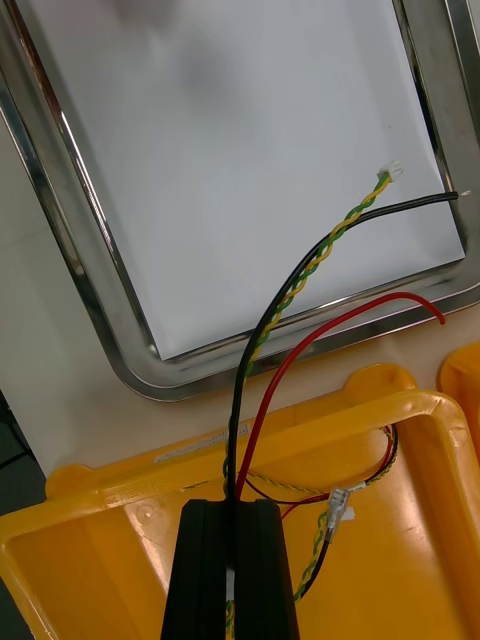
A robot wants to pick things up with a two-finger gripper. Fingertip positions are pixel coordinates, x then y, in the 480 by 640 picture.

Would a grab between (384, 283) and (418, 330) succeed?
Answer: No

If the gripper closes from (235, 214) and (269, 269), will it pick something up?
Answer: No

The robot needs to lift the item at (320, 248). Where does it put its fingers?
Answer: [[308, 223], [339, 268]]

